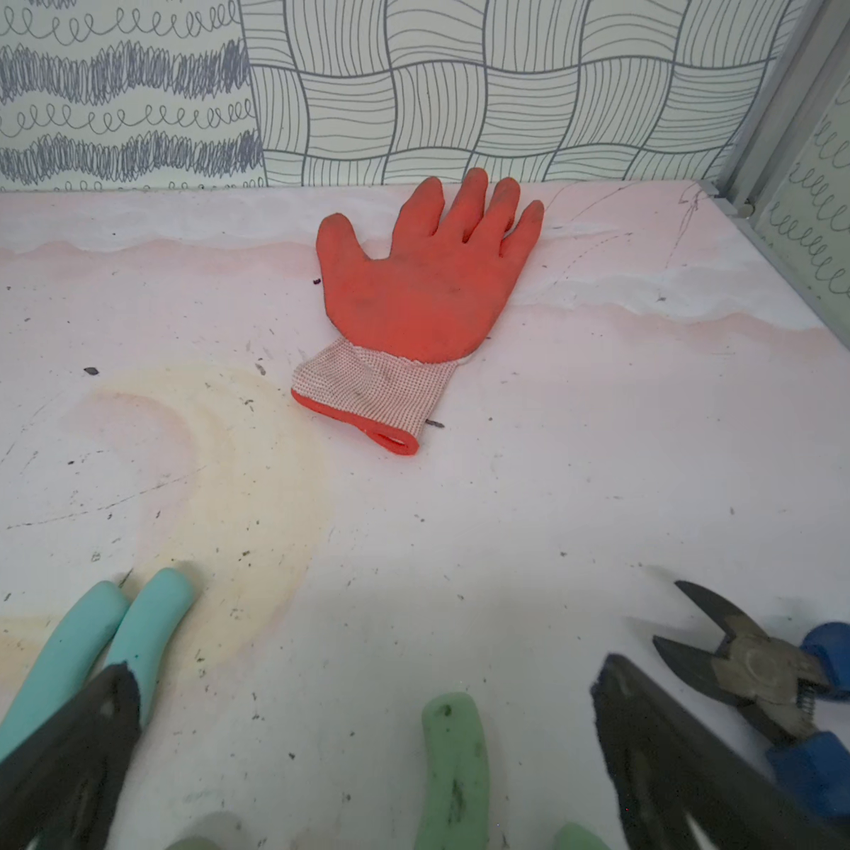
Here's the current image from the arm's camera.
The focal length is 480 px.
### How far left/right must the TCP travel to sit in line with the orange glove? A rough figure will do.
3 cm right

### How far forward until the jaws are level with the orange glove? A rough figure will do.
18 cm

